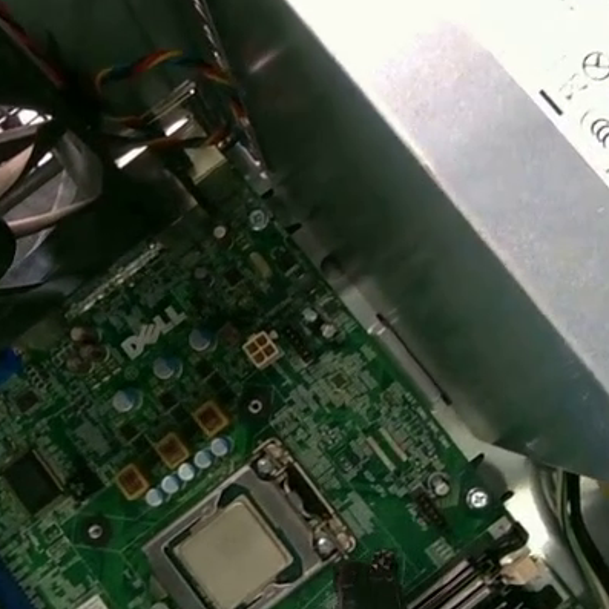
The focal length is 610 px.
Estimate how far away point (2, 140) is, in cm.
15.0
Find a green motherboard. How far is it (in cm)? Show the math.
Pixel: (201, 437)
Edges: (37, 608), (370, 337)
Span in pixels = sqrt((370 - 37)^2 + (608 - 337)^2) = 429 px
Physical span: about 15.9 cm
Depth = focal length * physical span / span in pixels = 610 * 15.9 / 429 = 22.6 cm
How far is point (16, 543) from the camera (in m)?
0.23
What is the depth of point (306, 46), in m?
0.10
